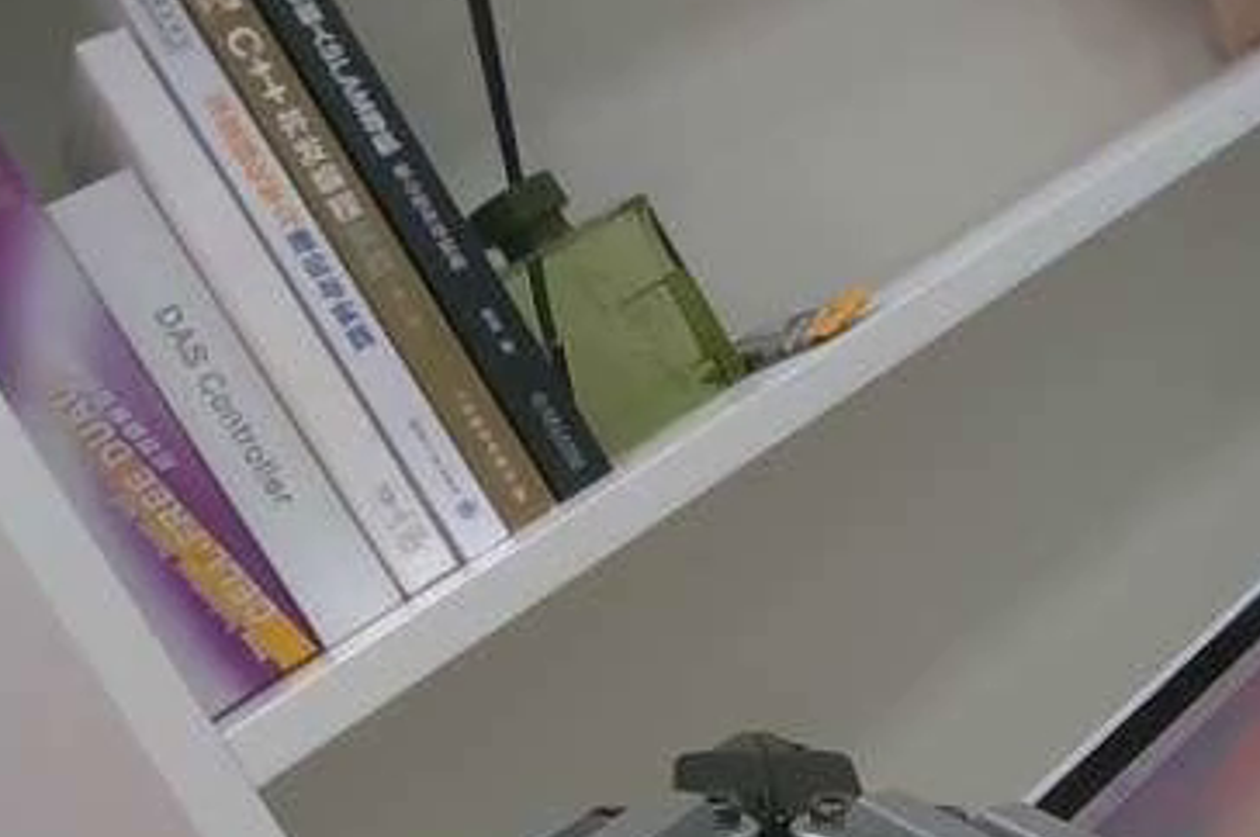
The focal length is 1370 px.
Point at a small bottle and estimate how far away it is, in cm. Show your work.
Location: (652, 354)
Endpoints: (555, 327), (676, 254)
Size in the image = sqrt((676 - 555)^2 + (327 - 254)^2) = 141 px
Real size: about 6.0 cm
Distance from the camera = focal length * real size / size in the image = 1370 * 6.0 / 141 = 58.3 cm
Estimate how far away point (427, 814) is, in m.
0.63
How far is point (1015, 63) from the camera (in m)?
0.82
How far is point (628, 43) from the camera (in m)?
0.72
